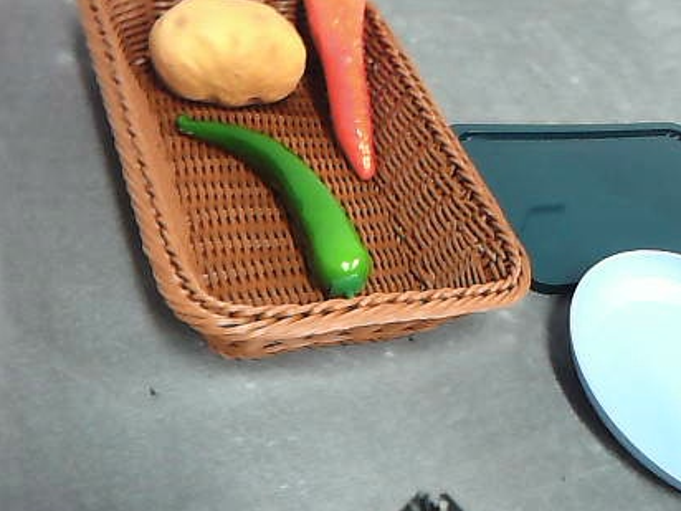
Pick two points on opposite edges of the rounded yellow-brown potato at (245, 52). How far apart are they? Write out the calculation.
Real span ~ 9.0 cm
Edges: (150, 42), (304, 59)
Span in the image = sqrt((304 - 150)**2 + (59 - 42)**2) = 155 px
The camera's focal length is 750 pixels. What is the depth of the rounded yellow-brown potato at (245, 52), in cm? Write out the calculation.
Distance = focal length * real span / span in the image = 750 * 9.0 / 155 = 43.5 cm
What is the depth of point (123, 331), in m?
0.378
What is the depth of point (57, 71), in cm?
47.2
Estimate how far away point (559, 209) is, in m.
0.554
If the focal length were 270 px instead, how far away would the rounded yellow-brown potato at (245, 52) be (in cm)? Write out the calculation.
Distance = focal length * real span / span in the image = 270 * 9.0 / 155 = 15.7 cm
